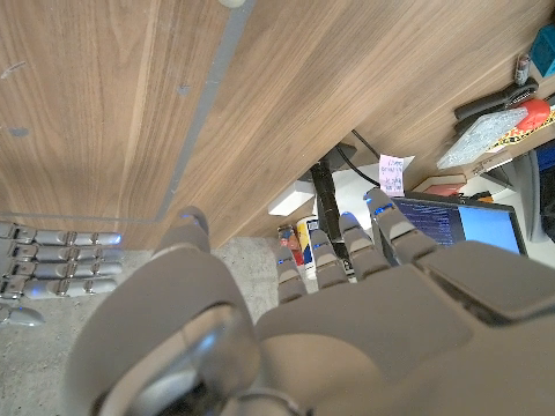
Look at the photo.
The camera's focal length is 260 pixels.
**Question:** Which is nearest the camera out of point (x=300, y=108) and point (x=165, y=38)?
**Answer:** Pretty sure it's point (x=165, y=38).

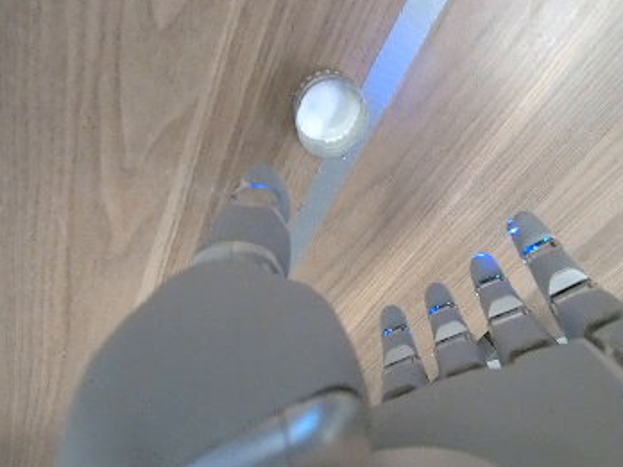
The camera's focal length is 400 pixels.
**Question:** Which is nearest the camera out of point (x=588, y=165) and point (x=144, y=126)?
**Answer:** Pretty sure it's point (x=144, y=126).

